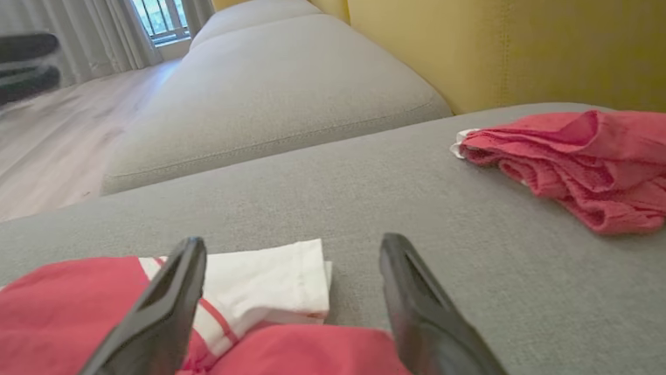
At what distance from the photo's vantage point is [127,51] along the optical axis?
3.432m

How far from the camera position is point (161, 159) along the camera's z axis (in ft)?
1.981

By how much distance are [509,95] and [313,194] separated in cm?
37.1

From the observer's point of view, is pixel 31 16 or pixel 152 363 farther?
pixel 31 16

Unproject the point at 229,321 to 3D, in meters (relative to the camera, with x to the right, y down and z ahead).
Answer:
(-0.048, 0.062, 0.191)

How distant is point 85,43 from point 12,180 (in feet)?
7.105

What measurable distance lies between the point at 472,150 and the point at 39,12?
3.978 meters

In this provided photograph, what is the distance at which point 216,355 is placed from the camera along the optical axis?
18.1 cm

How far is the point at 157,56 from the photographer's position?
3471 millimetres

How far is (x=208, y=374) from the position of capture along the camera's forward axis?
0.174 meters

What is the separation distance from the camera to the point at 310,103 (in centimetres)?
64.7

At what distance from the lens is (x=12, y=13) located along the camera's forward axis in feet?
10.397

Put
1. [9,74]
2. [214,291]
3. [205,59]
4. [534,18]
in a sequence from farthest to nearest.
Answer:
[205,59] > [534,18] > [214,291] > [9,74]

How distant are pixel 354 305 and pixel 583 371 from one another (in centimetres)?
10.7

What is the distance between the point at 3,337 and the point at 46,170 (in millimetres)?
1798

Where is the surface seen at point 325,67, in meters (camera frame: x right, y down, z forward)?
(-0.015, -0.215, 0.791)

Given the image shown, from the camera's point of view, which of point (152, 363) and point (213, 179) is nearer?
point (152, 363)

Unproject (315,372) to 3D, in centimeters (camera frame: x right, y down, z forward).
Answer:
(-0.6, 6.8, 15.5)

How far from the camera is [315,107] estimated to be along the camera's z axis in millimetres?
638

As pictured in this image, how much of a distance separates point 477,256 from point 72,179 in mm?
1673

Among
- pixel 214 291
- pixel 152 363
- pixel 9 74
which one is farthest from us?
pixel 214 291

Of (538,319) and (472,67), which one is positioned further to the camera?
(472,67)

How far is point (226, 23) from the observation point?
5.757 feet
